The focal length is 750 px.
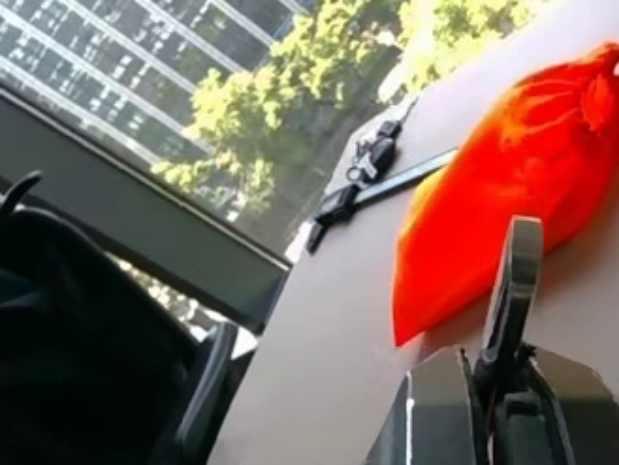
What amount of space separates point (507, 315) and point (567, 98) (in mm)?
355

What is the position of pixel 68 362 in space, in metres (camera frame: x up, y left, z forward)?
(-0.156, 0.280, 0.918)

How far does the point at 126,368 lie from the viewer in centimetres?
94.0

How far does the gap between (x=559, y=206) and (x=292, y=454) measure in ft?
0.895

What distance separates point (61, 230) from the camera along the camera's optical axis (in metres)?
0.926

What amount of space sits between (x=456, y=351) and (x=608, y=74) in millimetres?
379

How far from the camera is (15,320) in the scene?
0.885 meters

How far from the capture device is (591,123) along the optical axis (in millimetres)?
401

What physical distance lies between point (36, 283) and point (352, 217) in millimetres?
397

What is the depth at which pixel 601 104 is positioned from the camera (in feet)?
1.343

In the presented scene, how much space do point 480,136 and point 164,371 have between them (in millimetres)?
632

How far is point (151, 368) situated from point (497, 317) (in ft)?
2.954

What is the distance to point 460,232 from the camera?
17.04 inches

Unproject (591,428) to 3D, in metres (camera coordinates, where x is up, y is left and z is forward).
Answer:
(-0.018, -0.026, 0.067)

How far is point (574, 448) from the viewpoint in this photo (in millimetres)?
64

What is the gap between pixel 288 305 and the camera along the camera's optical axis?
0.742m

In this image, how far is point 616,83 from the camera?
41.9 cm

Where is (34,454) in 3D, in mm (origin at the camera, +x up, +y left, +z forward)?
(-274, 333, 947)
